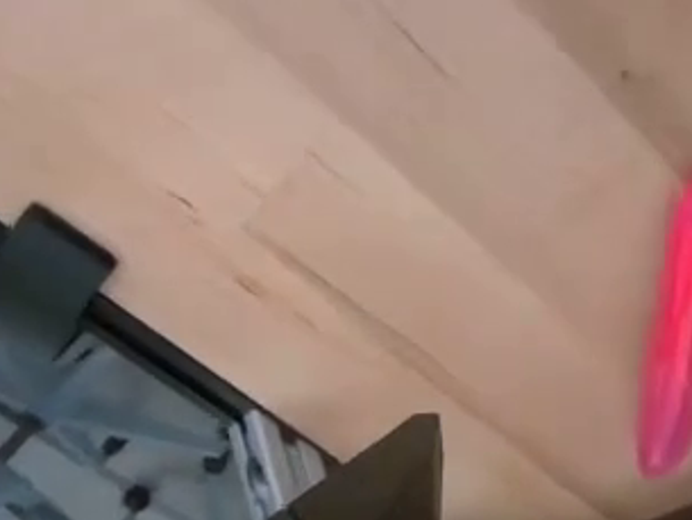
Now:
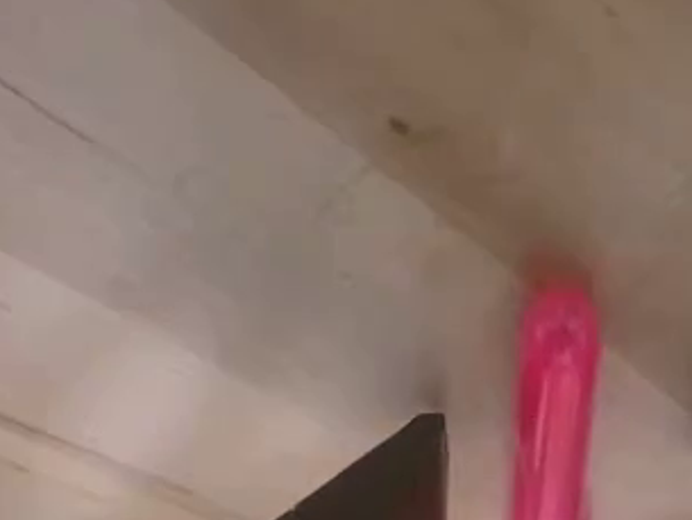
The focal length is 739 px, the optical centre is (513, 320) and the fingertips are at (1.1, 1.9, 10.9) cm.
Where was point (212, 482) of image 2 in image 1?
[447, 351]
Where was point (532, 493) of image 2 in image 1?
[668, 333]
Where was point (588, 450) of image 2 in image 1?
out of view
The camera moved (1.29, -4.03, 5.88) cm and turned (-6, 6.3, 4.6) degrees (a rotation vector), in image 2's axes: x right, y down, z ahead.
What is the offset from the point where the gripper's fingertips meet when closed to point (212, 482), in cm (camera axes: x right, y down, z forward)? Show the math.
Same point in image 1: (447, 351)
Lens distortion: small
With the camera's turn undone = (447, 351) rotated by (6, -6.3, -4.6) degrees = (364, 282)
Disparity in y = 282 − 482 = -200 px
Pixels from centre = 282 − 320 = -38 px
Depth = (focal length × move down − pixels from centre × move ahead) / disparity = (739 × (-4.03) − (-38) × 5.88) / (-200) = (-2978.17 − (-223.44)) / (-200) = -2754.73 / (-200) = 13.8 cm
Right of the camera = (x − centre x) × depth / focal length = (212 − 513) × 13.8 / 739 = -5.6 cm
Down from the camera = (y − centre y) × depth / focal length = (482 − 320) × 13.8 / 739 = 3.0 cm
From the fingertips = (right, down, depth) − fingertips = (-5.6, 3.0, 13.8) − (1.1, 1.9, 10.9) = (-6.7, 1.1, 2.9) cm
Between the fingers? no
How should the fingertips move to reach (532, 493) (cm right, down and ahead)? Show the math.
Same point in image 1: (668, 333)
Lens distortion: small
With the camera's turn undone = (668, 333) rotated by (6, -6.3, -4.6) degrees = (583, 247)
Disparity in y = 247 − 493 = -246 px
Pixels from centre = 247 − 320 = -73 px
Depth = (focal length × move down − pixels from centre × move ahead) / disparity = (739 × (-4.03) − (-73) × 5.88) / (-246) = (-2978.17 − (-429.24)) / (-246) = -2548.93 / (-246) = 10.4 cm
Right of the camera = (x − centre x) × depth / focal length = (532 − 513) × 10.4 / 739 = 0.3 cm
Down from the camera = (y − centre y) × depth / focal length = (493 − 320) × 10.4 / 739 = 2.4 cm
From the fingertips = (right, down, depth) − fingertips = (0.3, 2.4, 10.4) − (1.1, 1.9, 10.9) = (-0.8, 0.5, -0.5) cm
Between the fingers? yes
